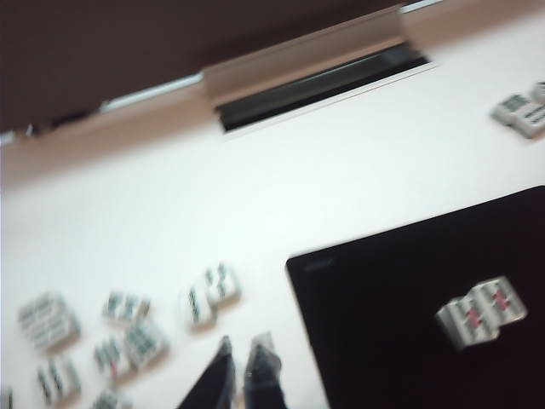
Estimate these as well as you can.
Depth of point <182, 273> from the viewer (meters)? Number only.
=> 0.499
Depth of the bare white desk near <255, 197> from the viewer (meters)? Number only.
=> 0.555
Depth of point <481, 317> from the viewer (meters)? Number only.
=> 0.384
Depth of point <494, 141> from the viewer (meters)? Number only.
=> 0.561
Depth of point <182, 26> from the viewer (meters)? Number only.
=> 0.600
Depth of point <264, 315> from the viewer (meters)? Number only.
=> 0.456
